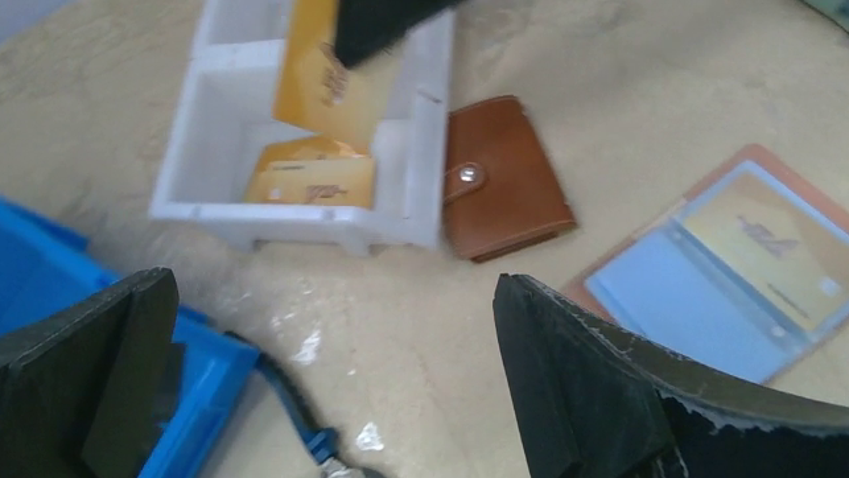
In which lateral direction, left or right, does the gold credit card at [800, 263] sit relative to the gripper?
I'm going with right.
In the direction the gripper is pointing, how far off is the gold credit card at [800, 263], in mm?
103 mm or so.
